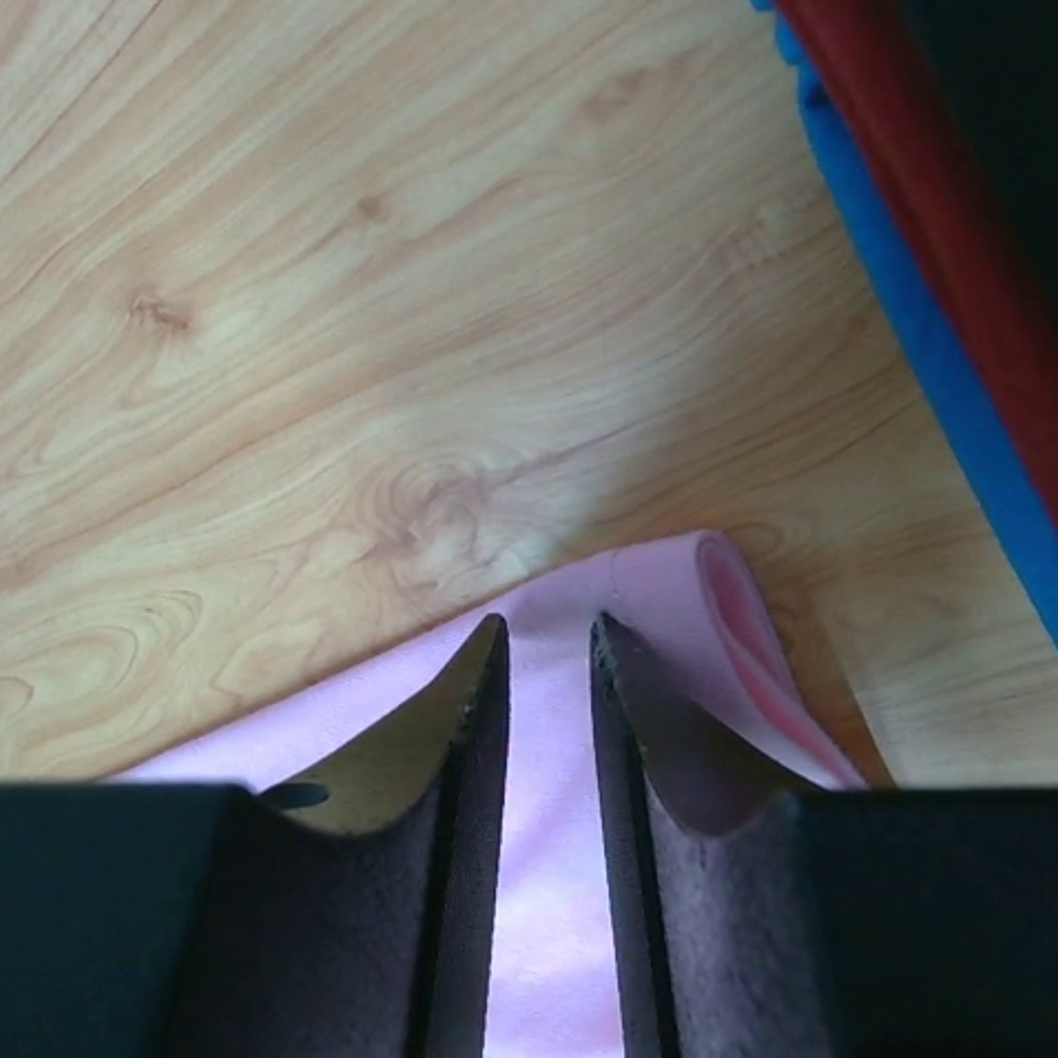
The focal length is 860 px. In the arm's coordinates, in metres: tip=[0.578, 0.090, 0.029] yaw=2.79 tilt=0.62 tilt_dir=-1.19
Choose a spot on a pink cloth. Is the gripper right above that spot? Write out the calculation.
Pink cloth: at (682, 592)
Where the gripper would land: (560, 629)
Offset right in the image: about 0.023 m
Offset up in the image: about 0.015 m
Image right, in the arm's axes = (cos(yaw), sin(yaw)) = (cos(2.79), sin(2.79)) = (-0.939, 0.344)
Image up, in the arm's axes = (-sin(yaw), cos(yaw)) = (-0.344, -0.939)
Move = offset right * image right + offset up * image up = 0.023 * (-0.939, 0.344) + 0.015 * (-0.344, -0.939) = (-0.027, -0.006) m
New position = tip + move = (0.578, 0.090) + (-0.027, -0.006) = (0.551, 0.084) m
Distance to move = sqrt((-0.027)^2 + (-0.006)^2) = 0.028 m
Lined up (within 0.02 m)? 0.028 >= 0.02, so no
